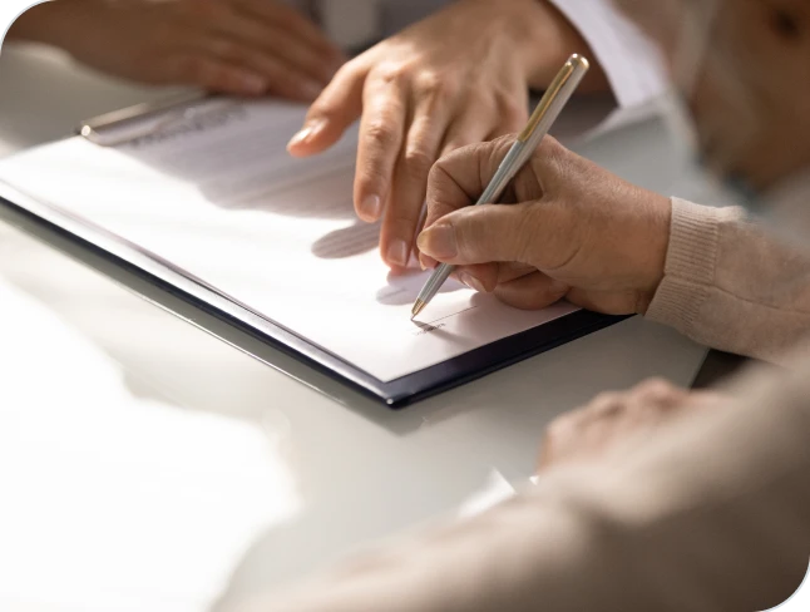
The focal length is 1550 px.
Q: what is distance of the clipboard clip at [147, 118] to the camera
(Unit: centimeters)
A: 90.9 cm
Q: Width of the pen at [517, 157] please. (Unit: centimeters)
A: 0.8 cm
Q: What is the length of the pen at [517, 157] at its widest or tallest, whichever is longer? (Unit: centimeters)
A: 14.0 cm
